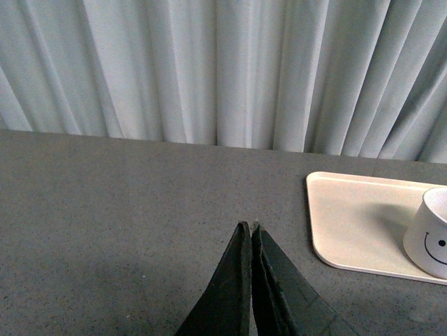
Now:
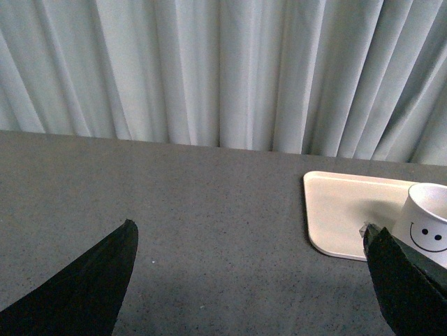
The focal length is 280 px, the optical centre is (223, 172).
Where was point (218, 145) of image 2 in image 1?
[216, 143]
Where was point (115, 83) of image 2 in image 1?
[105, 79]
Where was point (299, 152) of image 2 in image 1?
[301, 151]
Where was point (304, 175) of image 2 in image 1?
[307, 176]
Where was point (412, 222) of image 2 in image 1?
[427, 232]
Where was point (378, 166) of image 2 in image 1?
[385, 166]
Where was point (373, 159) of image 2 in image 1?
[379, 157]
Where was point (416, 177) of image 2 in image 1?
[426, 177]
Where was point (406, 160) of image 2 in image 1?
[415, 158]
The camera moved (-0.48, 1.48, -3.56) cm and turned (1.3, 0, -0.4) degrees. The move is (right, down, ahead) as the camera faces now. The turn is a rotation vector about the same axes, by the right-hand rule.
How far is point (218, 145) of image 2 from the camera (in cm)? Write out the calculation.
Same point in image 1: (216, 143)
Lens distortion: small
Corrected for the turn = (216, 143) rotated by (-1.3, 0, 0.4) degrees = (216, 149)
Parallax in y = 149 − 145 = 4 px, too small to triangulate
Estimated depth ≈ 73.1 cm
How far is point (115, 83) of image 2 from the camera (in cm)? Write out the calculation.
Same point in image 1: (105, 79)
Lens distortion: small
Corrected for the turn = (105, 79) rotated by (-1.3, 0, 0.4) degrees = (106, 85)
Parallax in x = 106 − 115 = -9 px, too small to triangulate
Estimated depth ≈ 61.7 cm
